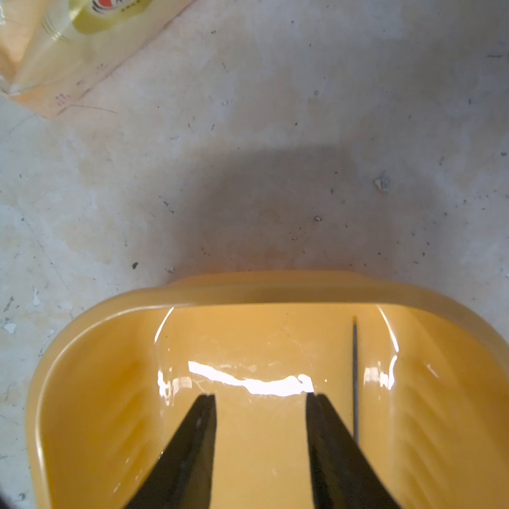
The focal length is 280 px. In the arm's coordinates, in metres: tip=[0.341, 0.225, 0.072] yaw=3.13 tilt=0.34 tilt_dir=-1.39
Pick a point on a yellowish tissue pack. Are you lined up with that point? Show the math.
Yellowish tissue pack: at (46, 46)
Going straight down, the gripper lands at: (260, 337)
Offset right in the image ≈ -0.079 m
Offset up in the image ≈ 0.116 m
Image right, in the arm's axes = (cos(yaw), sin(yaw)) = (cos(3.13), sin(3.13)) = (-1.000, 0.012)
Image up, in the arm's axes = (-sin(yaw), cos(yaw)) = (-0.012, -1.000)
Move = offset right × image right + offset up × image up = -0.079 × (-1.000, 0.012) + 0.116 × (-0.012, -1.000) = (0.078, -0.117) m
New position = tip + move = (0.341, 0.225) + (0.078, -0.117) = (0.419, 0.108) m
Distance to move = √(0.078² + (-0.117)²) = 0.141 m
Lined up (within 0.02 m)? 0.141 ≥ 0.02, so no
